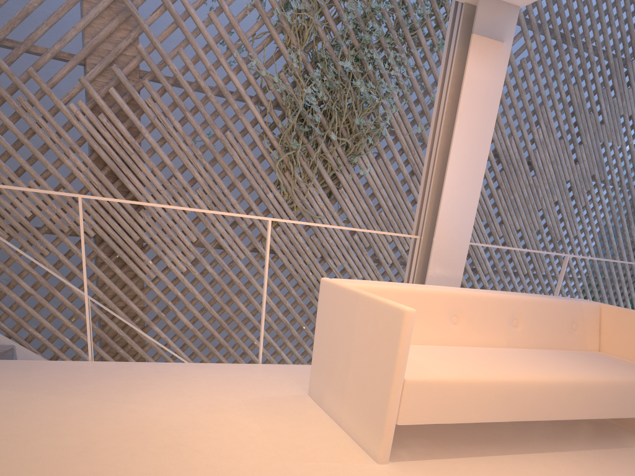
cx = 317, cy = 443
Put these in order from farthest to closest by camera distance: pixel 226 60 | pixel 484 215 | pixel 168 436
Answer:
pixel 484 215, pixel 226 60, pixel 168 436

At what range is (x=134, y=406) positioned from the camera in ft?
4.32

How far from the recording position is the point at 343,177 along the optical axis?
10.3 feet

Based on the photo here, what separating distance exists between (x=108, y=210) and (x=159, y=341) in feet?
6.20

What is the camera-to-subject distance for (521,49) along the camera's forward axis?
3390 millimetres

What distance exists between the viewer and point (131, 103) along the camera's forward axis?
2.60 m

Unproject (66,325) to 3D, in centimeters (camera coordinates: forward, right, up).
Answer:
(279, -137, 64)

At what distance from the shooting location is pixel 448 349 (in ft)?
4.50

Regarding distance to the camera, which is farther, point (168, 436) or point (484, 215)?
point (484, 215)

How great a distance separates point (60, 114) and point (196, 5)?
5.46 feet

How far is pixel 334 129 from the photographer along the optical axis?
9.81 feet

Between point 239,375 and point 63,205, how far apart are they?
1.66 m

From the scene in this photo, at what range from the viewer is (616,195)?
4227 millimetres

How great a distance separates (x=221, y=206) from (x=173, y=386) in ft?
6.00

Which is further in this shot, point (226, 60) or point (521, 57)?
point (521, 57)

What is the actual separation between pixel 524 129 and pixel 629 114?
1087mm

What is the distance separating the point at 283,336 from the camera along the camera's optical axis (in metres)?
3.39

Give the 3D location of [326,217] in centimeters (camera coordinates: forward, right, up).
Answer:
(321, 6, 142)

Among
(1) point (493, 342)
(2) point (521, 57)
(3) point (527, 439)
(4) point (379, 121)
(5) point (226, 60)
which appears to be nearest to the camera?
(3) point (527, 439)

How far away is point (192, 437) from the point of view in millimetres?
1179

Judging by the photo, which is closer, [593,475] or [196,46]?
[593,475]

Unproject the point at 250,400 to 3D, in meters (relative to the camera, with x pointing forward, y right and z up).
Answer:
(1.47, -0.19, 0.12)

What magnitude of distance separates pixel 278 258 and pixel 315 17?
1.24 meters
